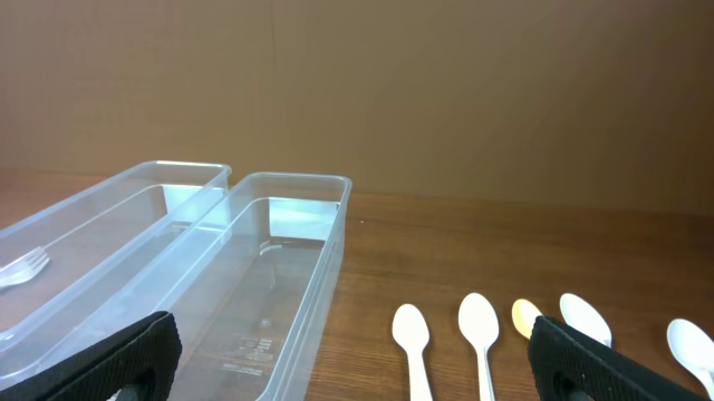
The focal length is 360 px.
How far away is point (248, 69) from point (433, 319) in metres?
0.465

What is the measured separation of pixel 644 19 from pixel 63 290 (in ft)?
2.482

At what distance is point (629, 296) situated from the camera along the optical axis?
1.289 ft

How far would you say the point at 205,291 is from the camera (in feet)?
1.297

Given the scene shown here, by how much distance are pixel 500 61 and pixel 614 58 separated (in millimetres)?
148

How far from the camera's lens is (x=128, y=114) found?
0.647 metres

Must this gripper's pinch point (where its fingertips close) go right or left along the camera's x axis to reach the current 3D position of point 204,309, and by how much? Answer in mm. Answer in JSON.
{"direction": "left", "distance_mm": 153}

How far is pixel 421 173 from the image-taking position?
0.610 m

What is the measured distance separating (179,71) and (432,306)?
54.0 centimetres

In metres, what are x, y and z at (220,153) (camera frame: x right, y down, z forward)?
(-0.242, -0.084, 0.655)

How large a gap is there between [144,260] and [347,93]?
0.370 metres

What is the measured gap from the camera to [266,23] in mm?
540

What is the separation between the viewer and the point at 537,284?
1.350ft

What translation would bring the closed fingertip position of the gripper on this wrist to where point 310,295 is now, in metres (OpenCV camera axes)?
(-0.032, 0.037, 0.175)

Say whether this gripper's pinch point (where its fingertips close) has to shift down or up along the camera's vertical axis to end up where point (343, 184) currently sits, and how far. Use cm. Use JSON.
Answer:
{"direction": "up", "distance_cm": 5.3}

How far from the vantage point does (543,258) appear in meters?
0.458

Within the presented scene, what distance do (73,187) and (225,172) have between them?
406mm

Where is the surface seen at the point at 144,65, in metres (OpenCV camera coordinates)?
(-0.350, -0.225, 0.601)

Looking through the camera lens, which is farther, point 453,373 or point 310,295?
point 453,373

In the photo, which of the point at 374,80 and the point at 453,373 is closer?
the point at 453,373

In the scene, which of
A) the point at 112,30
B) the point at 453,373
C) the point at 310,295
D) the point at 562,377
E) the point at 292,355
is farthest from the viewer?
the point at 112,30

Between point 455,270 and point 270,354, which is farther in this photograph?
point 455,270

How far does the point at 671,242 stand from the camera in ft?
1.634

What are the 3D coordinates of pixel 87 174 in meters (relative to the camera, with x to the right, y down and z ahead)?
(-0.527, -0.049, 0.710)

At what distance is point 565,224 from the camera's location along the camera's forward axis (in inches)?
21.33

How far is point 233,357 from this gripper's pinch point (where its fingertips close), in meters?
0.267

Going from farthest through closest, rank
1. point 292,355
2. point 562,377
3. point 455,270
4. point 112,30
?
1. point 112,30
2. point 455,270
3. point 292,355
4. point 562,377
